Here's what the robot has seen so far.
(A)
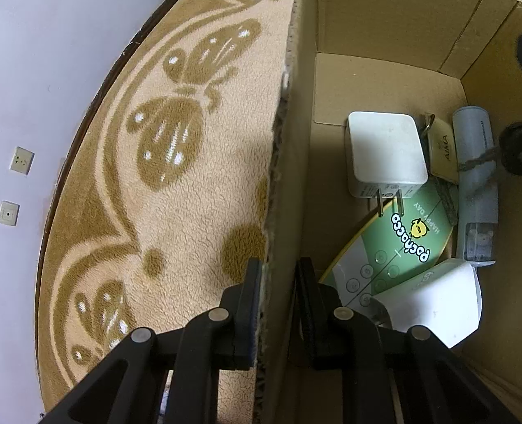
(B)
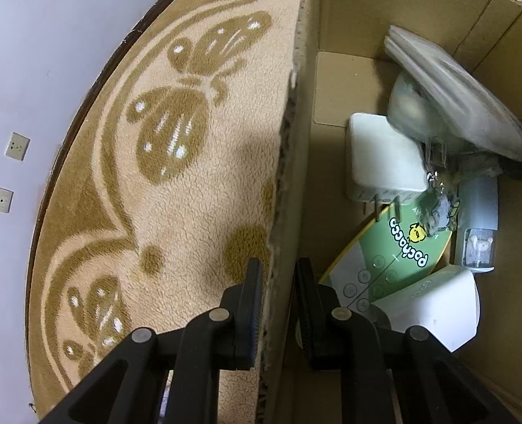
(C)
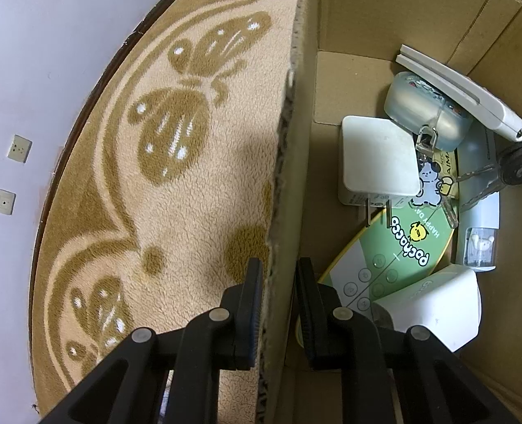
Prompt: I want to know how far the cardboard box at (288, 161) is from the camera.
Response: 0.058 metres.

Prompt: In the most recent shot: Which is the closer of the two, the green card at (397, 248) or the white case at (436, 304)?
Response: The white case.

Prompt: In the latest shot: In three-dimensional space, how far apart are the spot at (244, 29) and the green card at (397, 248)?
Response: 0.241 metres.

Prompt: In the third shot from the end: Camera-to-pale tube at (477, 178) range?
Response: 0.119 metres.

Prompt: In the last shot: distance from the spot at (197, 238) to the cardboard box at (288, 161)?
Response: 0.140 metres.

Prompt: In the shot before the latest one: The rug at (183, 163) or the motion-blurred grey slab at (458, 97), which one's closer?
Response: The motion-blurred grey slab.

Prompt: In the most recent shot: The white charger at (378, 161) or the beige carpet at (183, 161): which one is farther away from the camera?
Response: The beige carpet.

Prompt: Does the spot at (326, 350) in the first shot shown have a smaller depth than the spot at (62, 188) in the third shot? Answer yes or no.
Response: Yes.

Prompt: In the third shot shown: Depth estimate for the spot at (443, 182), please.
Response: 0.139 metres.

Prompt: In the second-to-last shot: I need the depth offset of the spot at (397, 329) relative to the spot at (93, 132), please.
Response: -0.133 metres.

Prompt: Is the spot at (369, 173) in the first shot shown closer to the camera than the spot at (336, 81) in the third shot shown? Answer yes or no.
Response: Yes.

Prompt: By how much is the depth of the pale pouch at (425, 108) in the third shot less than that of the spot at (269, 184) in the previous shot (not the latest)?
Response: 0.060 metres.

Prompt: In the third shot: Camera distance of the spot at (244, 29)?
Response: 0.209 metres.

